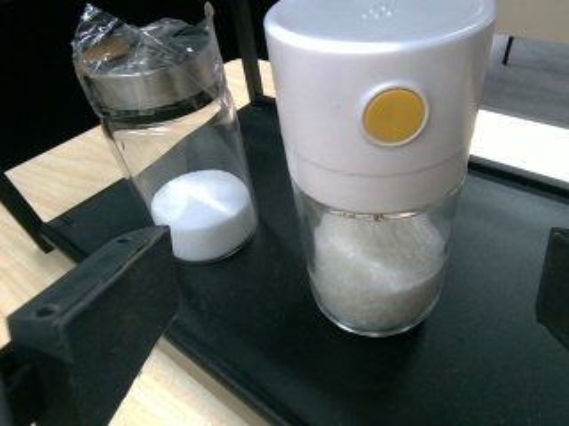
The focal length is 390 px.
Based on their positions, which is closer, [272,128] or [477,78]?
[477,78]

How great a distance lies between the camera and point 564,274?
7.4 centimetres

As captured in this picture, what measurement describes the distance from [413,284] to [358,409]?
55mm

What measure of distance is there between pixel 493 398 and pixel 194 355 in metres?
0.124

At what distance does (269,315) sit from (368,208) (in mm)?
96

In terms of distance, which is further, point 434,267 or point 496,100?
point 496,100

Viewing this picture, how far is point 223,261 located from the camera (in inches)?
8.45

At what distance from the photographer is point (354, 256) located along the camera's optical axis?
0.130 m

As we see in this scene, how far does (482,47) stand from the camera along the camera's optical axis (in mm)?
86

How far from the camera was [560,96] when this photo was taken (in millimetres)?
1577

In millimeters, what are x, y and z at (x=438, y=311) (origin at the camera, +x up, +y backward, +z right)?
(-46, -174, 72)

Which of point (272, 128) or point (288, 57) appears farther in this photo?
point (272, 128)

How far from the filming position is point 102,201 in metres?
0.264

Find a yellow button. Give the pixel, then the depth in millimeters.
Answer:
[395, 116], 88 millimeters

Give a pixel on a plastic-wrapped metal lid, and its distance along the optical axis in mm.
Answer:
(155, 86), 146 mm

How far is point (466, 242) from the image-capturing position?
0.202 meters

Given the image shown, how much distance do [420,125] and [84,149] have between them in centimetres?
32.2

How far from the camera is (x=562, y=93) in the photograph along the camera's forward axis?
5.245 feet

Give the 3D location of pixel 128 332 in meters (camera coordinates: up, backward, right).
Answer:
(-0.021, -0.070, -0.027)
